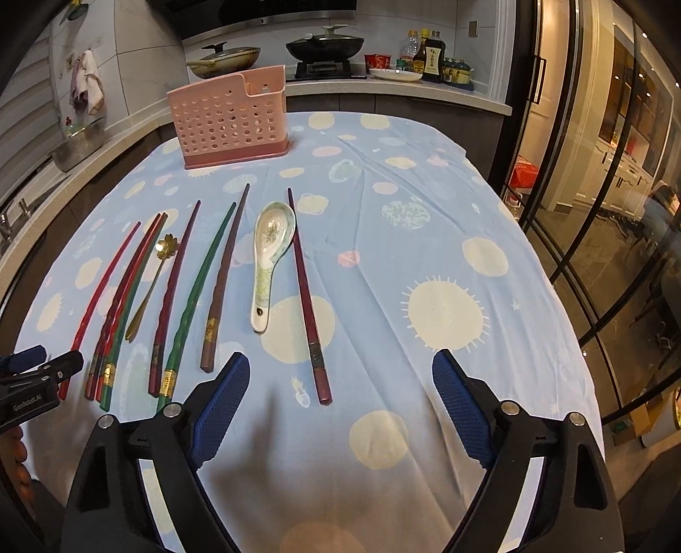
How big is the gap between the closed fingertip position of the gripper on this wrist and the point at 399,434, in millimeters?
57

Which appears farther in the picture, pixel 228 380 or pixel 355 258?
pixel 355 258

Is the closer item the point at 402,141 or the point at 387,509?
the point at 387,509

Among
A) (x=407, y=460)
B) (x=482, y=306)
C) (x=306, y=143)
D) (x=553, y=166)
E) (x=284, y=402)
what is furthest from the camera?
(x=553, y=166)

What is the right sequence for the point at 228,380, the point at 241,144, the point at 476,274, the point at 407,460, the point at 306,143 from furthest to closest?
1. the point at 306,143
2. the point at 241,144
3. the point at 476,274
4. the point at 407,460
5. the point at 228,380

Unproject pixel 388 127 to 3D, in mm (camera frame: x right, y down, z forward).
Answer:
(93, -319, 457)

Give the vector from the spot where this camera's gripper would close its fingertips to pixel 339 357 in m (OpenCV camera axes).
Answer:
(-0.003, 0.009, 0.033)

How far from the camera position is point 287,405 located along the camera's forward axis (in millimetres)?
142

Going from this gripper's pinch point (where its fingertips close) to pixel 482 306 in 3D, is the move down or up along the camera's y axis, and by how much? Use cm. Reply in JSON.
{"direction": "up", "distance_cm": 2.0}

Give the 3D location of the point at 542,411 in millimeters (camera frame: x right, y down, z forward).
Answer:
(139, 87, 128)

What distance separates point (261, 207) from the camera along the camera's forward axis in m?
0.268

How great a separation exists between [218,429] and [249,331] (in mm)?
103

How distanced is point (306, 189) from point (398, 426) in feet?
0.853

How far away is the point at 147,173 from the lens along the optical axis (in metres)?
0.377

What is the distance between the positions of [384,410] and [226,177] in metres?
0.346

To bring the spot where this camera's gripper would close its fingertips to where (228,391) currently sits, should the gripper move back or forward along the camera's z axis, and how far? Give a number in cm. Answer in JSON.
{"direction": "back", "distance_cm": 4.2}

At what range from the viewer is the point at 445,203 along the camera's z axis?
27.8 centimetres

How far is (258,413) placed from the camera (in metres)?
0.137

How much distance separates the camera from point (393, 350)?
6.50 inches

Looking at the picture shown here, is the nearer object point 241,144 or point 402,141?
point 241,144

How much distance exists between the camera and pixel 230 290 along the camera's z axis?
19.6 cm

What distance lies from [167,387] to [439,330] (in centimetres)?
19.2

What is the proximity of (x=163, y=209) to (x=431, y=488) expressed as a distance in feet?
1.308

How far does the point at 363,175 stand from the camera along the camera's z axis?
12.38 inches

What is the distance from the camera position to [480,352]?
0.531 feet

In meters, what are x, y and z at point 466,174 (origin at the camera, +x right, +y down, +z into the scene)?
(0.184, -0.165, 0.335)

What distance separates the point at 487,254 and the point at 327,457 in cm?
21.9
